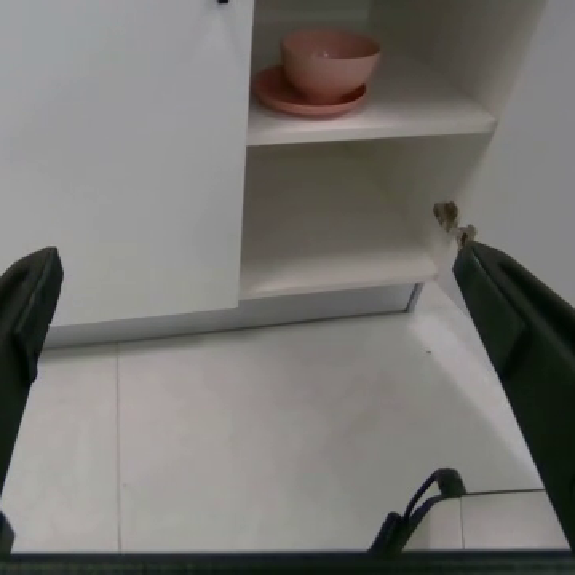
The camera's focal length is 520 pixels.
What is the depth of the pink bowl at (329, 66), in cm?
71.0
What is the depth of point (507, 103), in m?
0.713
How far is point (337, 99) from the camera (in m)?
0.741
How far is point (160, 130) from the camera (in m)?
0.649
